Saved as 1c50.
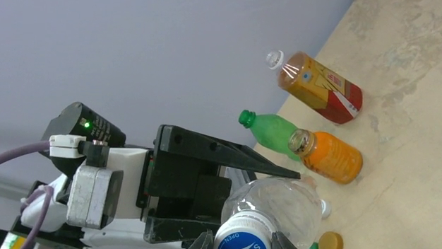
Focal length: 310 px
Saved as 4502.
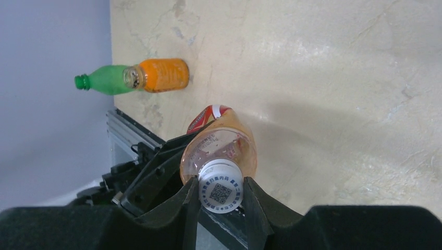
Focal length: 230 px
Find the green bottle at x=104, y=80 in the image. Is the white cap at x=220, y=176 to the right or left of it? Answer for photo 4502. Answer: right
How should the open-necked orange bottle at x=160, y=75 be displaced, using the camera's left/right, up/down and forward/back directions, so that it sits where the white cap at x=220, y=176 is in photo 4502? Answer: right 4.4 inches; down 4.8 inches; back 10.4 inches
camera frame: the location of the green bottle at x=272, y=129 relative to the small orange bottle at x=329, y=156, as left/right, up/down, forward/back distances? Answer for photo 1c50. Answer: left 3.0 inches; up 1.9 inches; forward 3.6 inches
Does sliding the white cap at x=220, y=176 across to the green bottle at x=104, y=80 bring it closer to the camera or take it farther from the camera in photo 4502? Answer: farther
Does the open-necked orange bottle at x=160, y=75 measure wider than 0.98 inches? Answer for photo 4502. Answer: yes
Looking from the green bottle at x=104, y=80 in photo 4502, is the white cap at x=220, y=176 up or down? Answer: down
